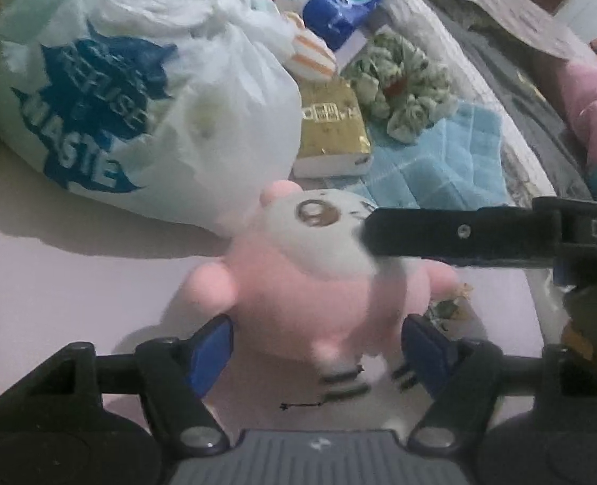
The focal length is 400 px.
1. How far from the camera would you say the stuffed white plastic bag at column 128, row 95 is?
14.9cm
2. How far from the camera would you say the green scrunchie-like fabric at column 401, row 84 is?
27.9cm
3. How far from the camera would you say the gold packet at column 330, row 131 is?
25.2cm
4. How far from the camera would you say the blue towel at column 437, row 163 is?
24.9cm
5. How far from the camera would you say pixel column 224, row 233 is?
20.6cm
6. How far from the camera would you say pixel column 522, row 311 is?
27.8cm
